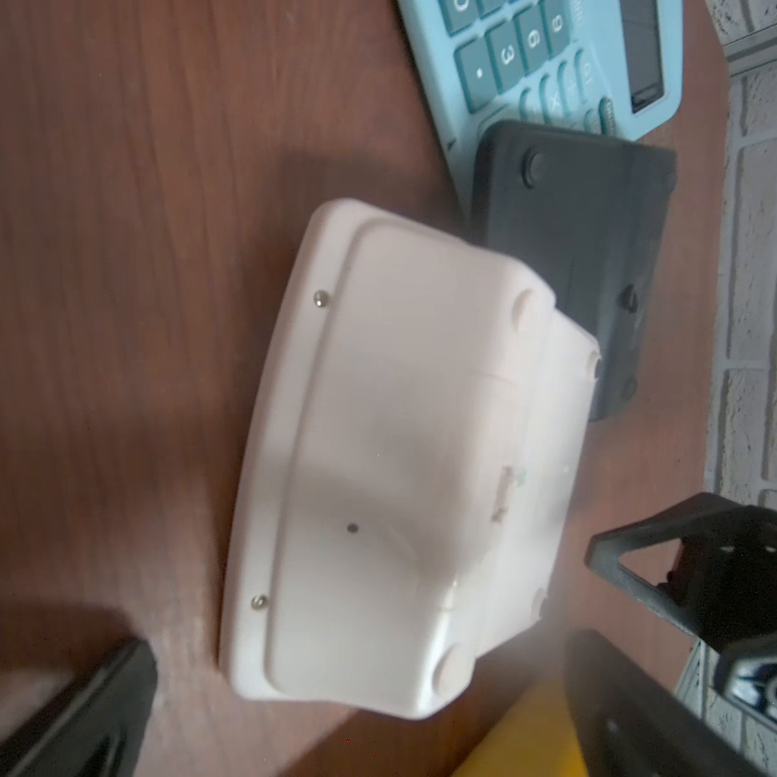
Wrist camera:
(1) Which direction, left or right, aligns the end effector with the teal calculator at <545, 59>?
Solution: Right
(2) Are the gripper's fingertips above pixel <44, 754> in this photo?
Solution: Yes
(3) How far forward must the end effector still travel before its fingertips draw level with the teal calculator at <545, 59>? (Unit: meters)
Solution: Around 0.137 metres
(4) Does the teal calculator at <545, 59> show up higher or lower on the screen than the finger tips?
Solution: Higher
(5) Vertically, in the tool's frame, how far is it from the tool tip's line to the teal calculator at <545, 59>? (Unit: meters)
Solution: 0.121 metres up
